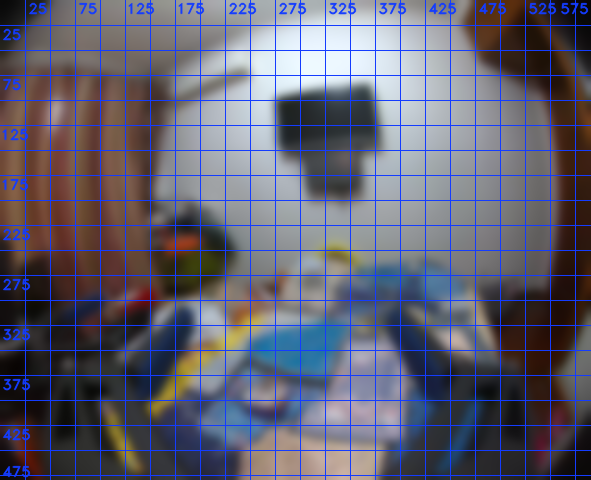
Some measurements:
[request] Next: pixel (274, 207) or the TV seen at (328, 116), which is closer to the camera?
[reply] the TV seen at (328, 116)
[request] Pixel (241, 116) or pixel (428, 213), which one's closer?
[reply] pixel (428, 213)
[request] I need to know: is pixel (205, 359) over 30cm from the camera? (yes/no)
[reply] yes
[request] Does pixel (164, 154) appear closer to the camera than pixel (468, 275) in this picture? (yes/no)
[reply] no
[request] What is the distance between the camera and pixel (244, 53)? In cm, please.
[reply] about 144cm
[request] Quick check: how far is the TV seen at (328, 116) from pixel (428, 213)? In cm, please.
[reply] about 100cm
